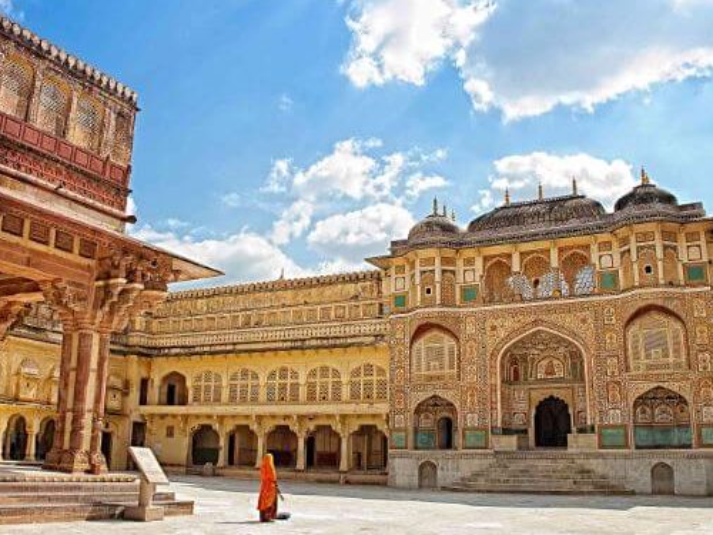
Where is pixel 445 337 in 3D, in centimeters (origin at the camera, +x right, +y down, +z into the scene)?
(336, 264, 2974)

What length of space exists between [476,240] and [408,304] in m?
3.61

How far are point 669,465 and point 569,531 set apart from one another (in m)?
14.6

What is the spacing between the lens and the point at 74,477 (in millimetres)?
12212

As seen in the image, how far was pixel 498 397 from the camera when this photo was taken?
28410 millimetres

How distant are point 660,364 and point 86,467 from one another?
20.1 m

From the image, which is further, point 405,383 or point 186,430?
point 186,430

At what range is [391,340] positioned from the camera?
30756 millimetres

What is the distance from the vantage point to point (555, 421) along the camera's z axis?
3052 cm

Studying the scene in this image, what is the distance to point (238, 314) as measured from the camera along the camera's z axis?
37.9 metres

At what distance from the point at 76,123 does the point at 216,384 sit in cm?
2288

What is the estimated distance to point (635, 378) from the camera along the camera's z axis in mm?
26785

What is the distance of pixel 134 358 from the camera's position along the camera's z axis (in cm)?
3674

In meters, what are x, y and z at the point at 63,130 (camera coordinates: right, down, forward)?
(-5.30, -2.48, 14.08)

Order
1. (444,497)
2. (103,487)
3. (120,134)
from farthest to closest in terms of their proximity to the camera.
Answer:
(444,497) > (120,134) > (103,487)

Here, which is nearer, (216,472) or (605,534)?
(605,534)

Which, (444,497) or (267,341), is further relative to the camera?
(267,341)

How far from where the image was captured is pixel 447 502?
20279 mm

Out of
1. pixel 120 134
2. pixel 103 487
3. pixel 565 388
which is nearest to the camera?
pixel 103 487

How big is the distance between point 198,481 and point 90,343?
56.2ft

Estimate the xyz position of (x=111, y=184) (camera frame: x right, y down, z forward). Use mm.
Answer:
(-4651, -1573, 14816)

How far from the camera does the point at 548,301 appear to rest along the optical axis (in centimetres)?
2854

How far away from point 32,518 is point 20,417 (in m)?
24.3
